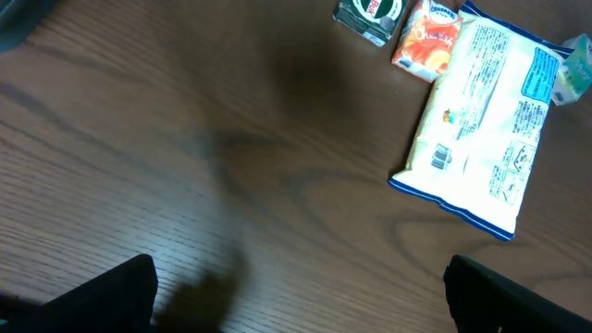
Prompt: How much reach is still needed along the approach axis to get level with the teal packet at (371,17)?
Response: 25.5 cm.

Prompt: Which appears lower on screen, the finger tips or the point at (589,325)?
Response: The point at (589,325).

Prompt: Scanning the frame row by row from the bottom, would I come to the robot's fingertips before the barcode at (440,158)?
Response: Yes.

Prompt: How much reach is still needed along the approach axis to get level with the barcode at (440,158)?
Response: 19.8 cm.

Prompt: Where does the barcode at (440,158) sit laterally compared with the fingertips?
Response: Right: 14.1 cm.

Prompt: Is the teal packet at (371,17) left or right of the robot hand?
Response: Right.

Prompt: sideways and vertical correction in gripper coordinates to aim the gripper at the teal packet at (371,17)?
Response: Right: 7.2 cm, up: 7.6 cm.

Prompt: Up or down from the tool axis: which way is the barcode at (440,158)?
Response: Down.

